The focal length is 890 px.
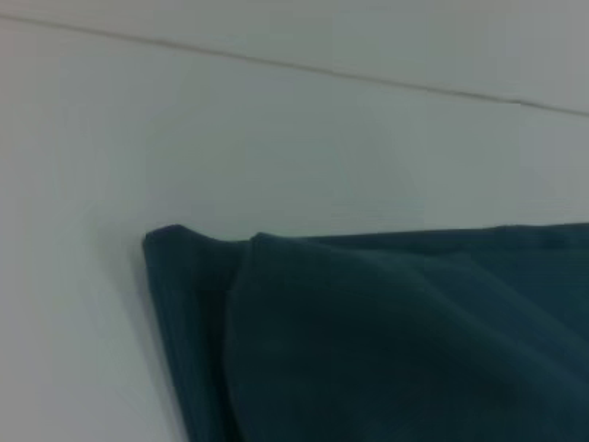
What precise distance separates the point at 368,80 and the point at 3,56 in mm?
154

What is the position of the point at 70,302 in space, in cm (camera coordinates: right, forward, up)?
(-6.5, 25.2, -2.4)

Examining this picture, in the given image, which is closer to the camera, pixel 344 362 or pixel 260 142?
pixel 344 362

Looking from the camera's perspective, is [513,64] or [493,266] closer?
[493,266]

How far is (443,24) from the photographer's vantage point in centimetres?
43.8

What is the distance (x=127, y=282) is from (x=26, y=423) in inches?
2.22

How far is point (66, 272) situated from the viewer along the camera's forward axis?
0.846 feet

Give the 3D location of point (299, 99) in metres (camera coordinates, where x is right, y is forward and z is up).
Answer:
(0.002, 0.355, 0.048)

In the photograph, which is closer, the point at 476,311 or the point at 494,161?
the point at 476,311

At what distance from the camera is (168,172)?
0.985ft

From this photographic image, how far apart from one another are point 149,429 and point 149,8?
17.9 centimetres

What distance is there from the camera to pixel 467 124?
1.297ft

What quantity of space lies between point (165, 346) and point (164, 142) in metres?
0.084

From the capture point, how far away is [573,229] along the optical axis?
0.379 metres

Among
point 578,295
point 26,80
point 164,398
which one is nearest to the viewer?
point 164,398

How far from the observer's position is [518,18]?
0.474m

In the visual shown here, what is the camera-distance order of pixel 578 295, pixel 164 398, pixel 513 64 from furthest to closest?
pixel 513 64
pixel 578 295
pixel 164 398

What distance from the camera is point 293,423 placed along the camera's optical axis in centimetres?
25.7

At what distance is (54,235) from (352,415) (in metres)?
0.105

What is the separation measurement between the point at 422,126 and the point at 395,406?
0.143 metres

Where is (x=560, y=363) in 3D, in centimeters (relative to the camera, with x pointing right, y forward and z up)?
(9.3, 31.8, -5.0)

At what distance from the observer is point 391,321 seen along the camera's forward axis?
0.288 meters

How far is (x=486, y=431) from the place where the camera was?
0.931 feet
